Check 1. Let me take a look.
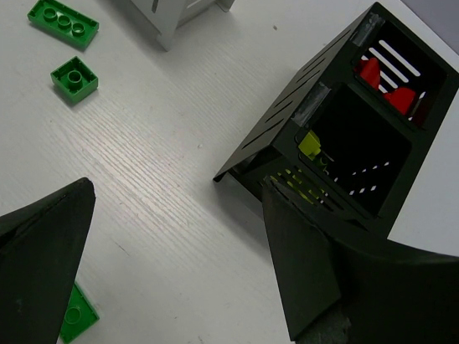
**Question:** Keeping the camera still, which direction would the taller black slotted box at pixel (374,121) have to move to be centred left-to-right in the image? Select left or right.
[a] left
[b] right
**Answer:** a

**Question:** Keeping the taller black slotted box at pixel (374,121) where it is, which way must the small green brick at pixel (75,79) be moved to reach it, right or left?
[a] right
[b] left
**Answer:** a

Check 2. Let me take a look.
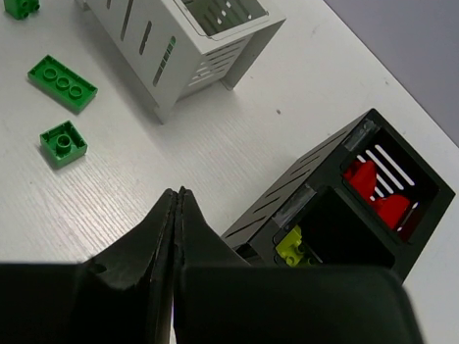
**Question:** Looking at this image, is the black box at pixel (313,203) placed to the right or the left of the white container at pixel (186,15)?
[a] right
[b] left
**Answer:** a

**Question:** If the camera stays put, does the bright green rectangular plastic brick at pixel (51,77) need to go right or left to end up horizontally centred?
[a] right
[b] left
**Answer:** a

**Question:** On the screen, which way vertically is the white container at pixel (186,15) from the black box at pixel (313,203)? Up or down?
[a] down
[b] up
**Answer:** b

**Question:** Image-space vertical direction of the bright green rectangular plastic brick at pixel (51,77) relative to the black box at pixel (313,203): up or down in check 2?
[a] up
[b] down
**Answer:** a

